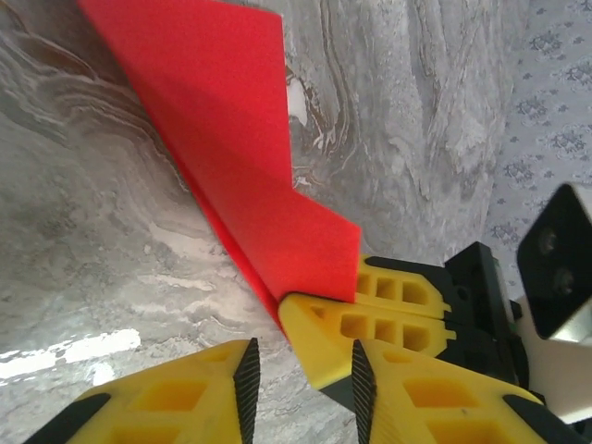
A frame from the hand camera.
1. I'm checking: point (533, 76) further than 10 inches from the camera?
yes
2. What distance is point (127, 323) from the camera at? Roughly is fine. Spell it out.
five inches
3. How far from point (278, 243) is point (533, 76)? Roughly is fine. Spell it out.
twenty-eight inches
4. Assess if point (141, 113) is at a larger distance from the camera than point (363, 418).
yes
5. Please tell me the depth of point (278, 243) as seen from the camera. Roughly is fine. Spell it out.
five inches
6. Can you see whether point (267, 373) or point (198, 261) is farther from the camera?
point (267, 373)
